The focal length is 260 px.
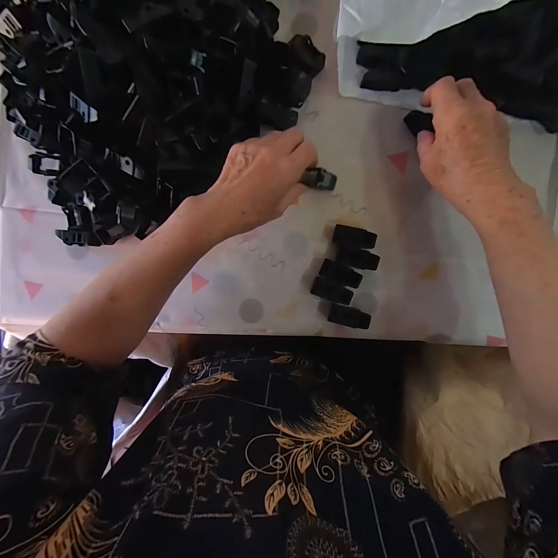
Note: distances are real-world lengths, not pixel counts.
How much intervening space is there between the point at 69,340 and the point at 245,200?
0.200m

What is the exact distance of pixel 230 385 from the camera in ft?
1.030

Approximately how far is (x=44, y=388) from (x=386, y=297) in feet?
1.146

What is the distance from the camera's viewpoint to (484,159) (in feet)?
0.744

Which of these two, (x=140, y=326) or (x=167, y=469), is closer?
(x=167, y=469)

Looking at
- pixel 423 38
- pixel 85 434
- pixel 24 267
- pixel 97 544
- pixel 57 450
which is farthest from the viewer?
pixel 24 267

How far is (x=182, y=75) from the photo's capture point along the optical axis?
0.877 feet

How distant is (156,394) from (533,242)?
1.624ft

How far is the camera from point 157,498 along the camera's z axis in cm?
17.9

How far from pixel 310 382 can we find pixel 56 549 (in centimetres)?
27.7

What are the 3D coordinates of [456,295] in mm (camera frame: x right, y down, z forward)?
(221, 20, 322)

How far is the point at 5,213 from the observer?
345 mm

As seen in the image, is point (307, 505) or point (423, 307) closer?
point (307, 505)

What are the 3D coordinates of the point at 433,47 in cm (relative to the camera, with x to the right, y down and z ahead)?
(16.9, -25.2, 28.2)

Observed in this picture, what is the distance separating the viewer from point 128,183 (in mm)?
301

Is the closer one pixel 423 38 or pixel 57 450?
pixel 57 450

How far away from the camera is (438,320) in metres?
0.327

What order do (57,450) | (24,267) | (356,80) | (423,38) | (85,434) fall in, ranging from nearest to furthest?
(57,450)
(85,434)
(423,38)
(356,80)
(24,267)

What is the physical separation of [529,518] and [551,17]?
0.457 meters

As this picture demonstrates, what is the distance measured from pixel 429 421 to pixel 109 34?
59.4cm

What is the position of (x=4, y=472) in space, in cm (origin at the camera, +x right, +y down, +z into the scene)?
(-16.9, 11.9, 15.9)

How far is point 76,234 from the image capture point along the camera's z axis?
324 mm

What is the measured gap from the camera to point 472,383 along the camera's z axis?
0.370 meters
